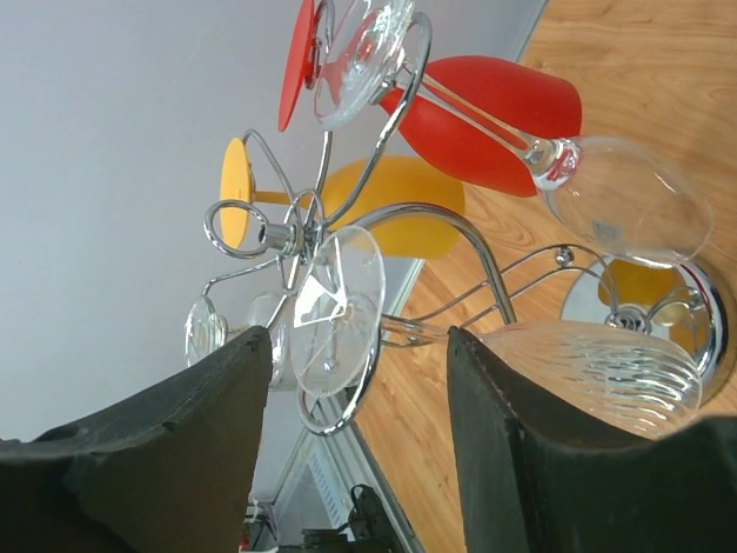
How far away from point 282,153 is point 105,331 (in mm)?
332

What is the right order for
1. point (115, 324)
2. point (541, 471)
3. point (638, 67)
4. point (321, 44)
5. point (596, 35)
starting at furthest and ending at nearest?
point (115, 324) > point (596, 35) > point (638, 67) > point (321, 44) > point (541, 471)

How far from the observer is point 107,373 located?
69.9 centimetres

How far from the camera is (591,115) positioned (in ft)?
1.684

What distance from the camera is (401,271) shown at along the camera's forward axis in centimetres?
74.4

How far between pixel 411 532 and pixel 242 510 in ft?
1.868

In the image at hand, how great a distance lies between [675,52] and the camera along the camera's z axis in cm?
44.9

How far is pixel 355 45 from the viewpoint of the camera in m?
0.199

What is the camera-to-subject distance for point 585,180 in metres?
0.238

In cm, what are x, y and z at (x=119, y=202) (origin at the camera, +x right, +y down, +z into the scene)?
(-29.5, -8.7, 59.8)

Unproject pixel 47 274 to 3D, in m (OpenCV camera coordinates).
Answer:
(-0.386, -0.002, 0.606)

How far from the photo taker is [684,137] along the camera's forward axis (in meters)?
0.427

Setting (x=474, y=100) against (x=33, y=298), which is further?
(x=33, y=298)

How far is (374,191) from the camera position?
348 millimetres

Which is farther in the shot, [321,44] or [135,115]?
[135,115]

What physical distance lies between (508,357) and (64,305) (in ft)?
1.994

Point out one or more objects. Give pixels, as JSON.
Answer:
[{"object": "clear ribbed wine glass", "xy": [600, 373]}]

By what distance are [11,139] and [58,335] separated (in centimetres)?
25.1
